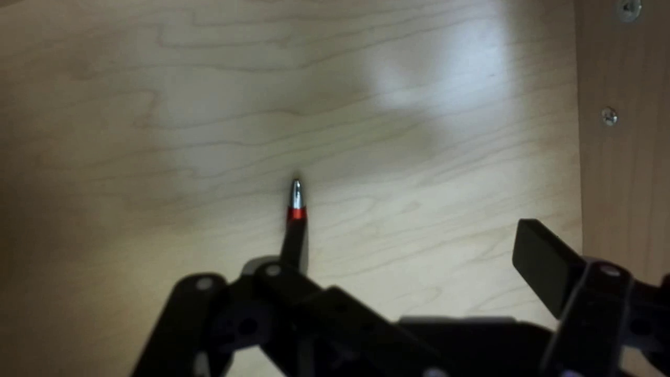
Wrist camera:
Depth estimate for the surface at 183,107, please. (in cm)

about 19.6 cm

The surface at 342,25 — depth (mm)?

about 186 mm

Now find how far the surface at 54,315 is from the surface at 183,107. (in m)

about 0.159 m

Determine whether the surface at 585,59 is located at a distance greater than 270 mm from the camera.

no

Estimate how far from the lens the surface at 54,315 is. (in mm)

about 237 mm

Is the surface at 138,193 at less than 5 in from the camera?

no

